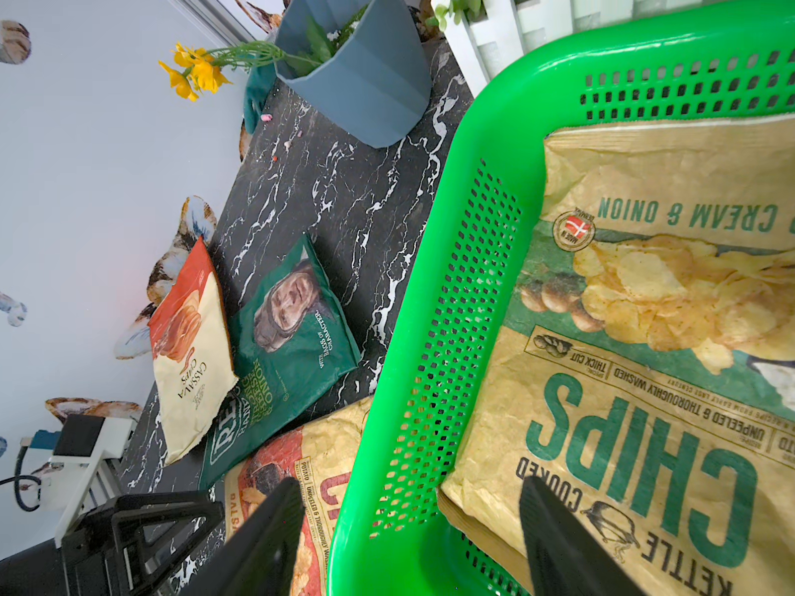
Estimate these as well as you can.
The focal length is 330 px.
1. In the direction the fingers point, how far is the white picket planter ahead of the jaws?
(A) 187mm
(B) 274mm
B
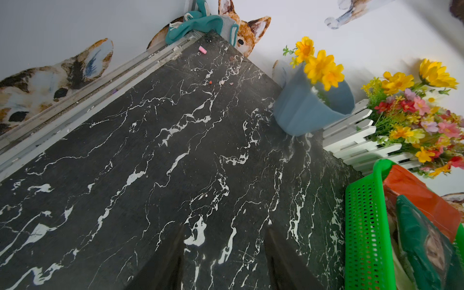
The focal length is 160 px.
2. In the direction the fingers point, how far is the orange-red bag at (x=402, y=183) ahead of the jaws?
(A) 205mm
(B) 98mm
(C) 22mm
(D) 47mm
A
